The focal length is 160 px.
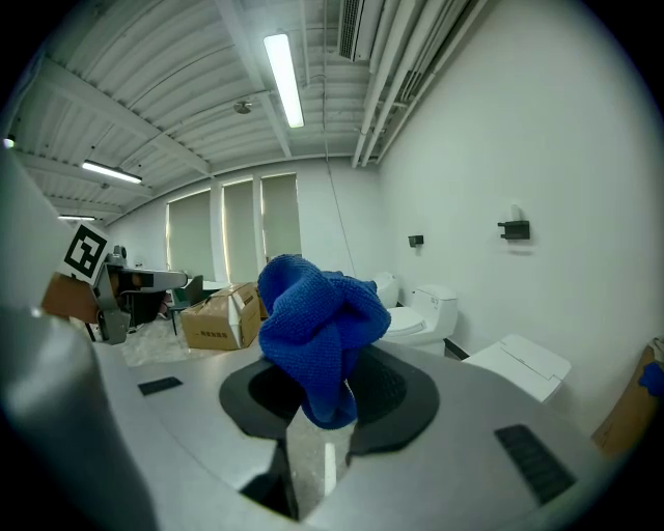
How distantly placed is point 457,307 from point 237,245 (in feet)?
10.902

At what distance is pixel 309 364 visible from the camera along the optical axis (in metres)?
0.066

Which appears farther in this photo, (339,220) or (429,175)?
(339,220)

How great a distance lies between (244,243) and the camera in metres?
2.720

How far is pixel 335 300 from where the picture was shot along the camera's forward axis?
0.253ft

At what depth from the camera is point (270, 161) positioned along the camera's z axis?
236.9 cm

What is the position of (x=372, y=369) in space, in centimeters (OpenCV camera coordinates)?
(2.2, 5.9, 7.5)

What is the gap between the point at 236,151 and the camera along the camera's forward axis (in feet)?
6.945

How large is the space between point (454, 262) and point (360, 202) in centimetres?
187.1

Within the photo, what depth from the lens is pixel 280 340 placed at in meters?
0.070

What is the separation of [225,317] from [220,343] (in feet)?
1.223

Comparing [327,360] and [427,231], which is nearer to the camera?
[327,360]

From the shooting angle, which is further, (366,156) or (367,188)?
(367,188)

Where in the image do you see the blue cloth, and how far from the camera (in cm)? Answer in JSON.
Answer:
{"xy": [312, 333], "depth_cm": 7.2}

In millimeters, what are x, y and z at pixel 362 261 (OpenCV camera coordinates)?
(493, 11, 2643)

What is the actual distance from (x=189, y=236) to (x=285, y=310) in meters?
3.981

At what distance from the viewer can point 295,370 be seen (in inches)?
2.55

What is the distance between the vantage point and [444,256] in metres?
1.256
